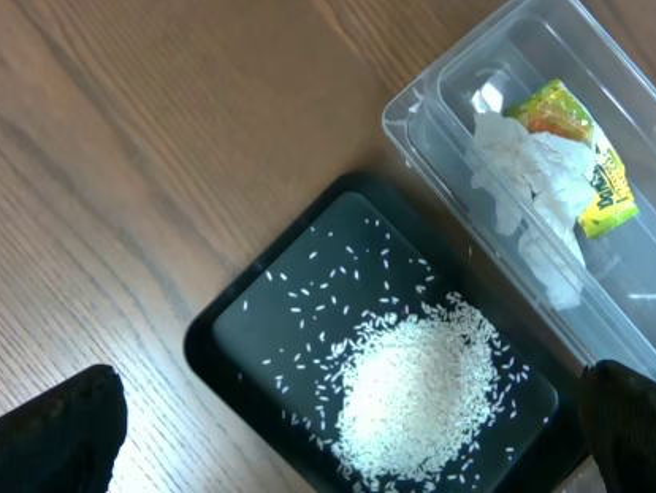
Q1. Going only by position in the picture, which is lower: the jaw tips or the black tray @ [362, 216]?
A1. the jaw tips

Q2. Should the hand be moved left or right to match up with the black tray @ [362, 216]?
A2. right

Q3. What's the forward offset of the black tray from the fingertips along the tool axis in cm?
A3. 29.7 centimetres

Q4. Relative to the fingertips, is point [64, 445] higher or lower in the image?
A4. lower

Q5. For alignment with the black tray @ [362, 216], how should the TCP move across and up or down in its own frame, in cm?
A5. right: 1.1 centimetres, down: 11.5 centimetres

